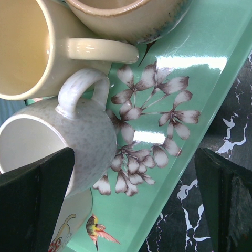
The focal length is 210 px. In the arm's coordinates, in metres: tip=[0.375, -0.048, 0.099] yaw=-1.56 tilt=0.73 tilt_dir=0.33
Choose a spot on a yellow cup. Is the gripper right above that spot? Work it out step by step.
Yellow cup: at (13, 47)
Going straight down, the gripper lands at: (155, 129)
Error right in the image ≈ -0.121 m
Error up in the image ≈ 0.080 m
Image right, in the arm's axes = (cos(yaw), sin(yaw)) = (cos(-1.56), sin(-1.56)) = (0.011, -1.000)
Image up, in the arm's axes = (-sin(yaw), cos(yaw)) = (1.000, 0.011)
Move = error right * image right + error up * image up = -0.121 * (0.011, -1.000) + 0.080 * (1.000, 0.011) = (0.079, 0.122) m
Target = tip + move = (0.375, -0.048) + (0.079, 0.122) = (0.454, 0.074) m
Distance to move = sqrt(0.079^2 + 0.122^2) = 0.145 m
Lined up (within 0.02 m)? 0.145 >= 0.02, so no
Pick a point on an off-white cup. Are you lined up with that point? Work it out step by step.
Off-white cup: at (66, 142)
Going straight down, the gripper lands at: (155, 129)
Error right in the image ≈ -0.049 m
Error up in the image ≈ 0.006 m, ignoring height (the point only appears below the landing spot because of the viewpoint)
Image right, in the arm's axes = (cos(yaw), sin(yaw)) = (cos(-1.56), sin(-1.56)) = (0.011, -1.000)
Image up, in the arm's axes = (-sin(yaw), cos(yaw)) = (1.000, 0.011)
Move = error right * image right + error up * image up = -0.049 * (0.011, -1.000) + 0.006 * (1.000, 0.011) = (0.005, 0.049) m
Target = tip + move = (0.375, -0.048) + (0.005, 0.049) = (0.380, 0.001) m
Distance to move = sqrt(0.005^2 + 0.049^2) = 0.049 m
Lined up (within 0.02 m)? 0.049 >= 0.02, so no
